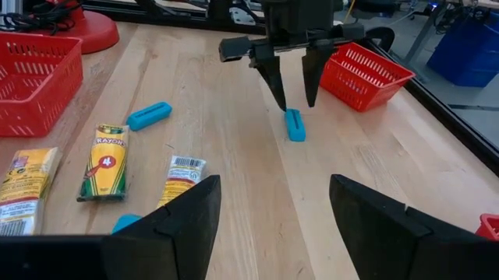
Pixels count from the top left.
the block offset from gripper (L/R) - right by 1.9 in
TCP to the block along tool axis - 9.4 in
